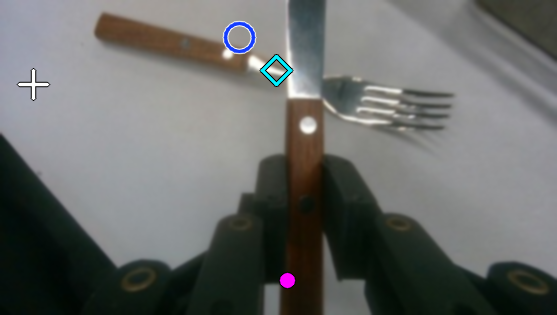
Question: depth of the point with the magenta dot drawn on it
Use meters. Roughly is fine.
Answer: Approx. 0.08 m

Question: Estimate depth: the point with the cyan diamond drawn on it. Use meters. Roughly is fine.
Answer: Approx. 0.16 m

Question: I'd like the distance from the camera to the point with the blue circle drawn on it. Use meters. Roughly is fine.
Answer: Approx. 0.17 m

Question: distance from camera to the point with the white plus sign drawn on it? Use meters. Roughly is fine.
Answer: Approx. 0.18 m

